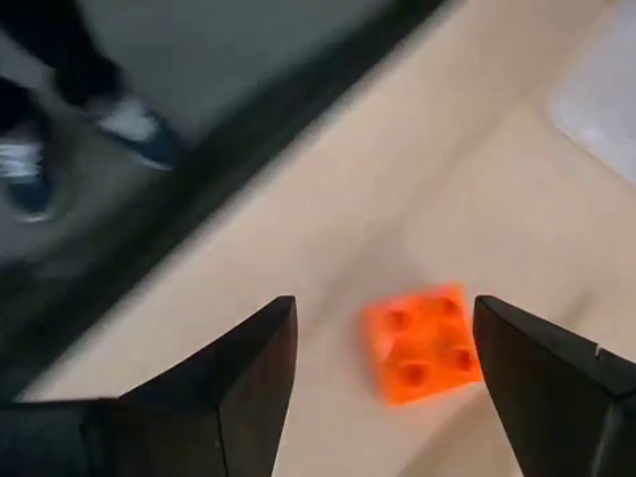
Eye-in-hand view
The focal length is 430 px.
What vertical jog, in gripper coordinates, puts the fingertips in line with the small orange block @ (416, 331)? 0.021 metres down
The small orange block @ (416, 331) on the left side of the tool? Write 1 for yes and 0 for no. 0
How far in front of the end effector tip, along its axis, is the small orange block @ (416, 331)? 0.023 metres
